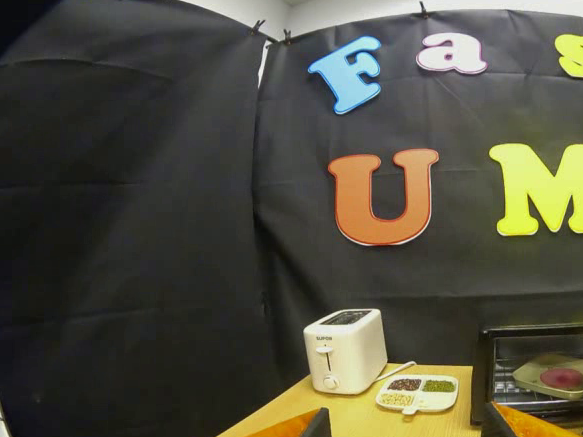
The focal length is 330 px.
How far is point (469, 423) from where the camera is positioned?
0.359 m

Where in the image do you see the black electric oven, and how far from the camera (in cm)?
(563,334), 29.2 cm

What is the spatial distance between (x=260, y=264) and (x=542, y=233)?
33.10 inches

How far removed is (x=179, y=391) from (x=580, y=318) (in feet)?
3.103

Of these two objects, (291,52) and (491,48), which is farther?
(291,52)

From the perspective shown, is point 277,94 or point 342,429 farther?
point 277,94

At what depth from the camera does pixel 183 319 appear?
2.621 feet

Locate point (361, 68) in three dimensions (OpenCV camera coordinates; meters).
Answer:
(0.191, -0.614, 1.017)

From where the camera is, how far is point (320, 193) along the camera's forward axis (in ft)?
3.265

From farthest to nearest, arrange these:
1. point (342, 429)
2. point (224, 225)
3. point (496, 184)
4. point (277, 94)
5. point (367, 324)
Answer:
1. point (277, 94)
2. point (224, 225)
3. point (496, 184)
4. point (367, 324)
5. point (342, 429)

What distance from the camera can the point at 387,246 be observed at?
870mm

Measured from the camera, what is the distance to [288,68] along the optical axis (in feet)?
3.786

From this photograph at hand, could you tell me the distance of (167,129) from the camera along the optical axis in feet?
2.802

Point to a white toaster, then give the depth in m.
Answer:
[345,364], 0.575 m

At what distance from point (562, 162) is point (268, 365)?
1130 millimetres

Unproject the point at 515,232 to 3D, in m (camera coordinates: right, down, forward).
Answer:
(0.585, 0.023, 0.697)

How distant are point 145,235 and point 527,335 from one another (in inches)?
33.81

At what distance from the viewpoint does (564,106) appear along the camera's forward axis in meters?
0.663

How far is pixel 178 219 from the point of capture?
2.779 feet

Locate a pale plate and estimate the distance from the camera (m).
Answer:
(559, 375), 0.338 m
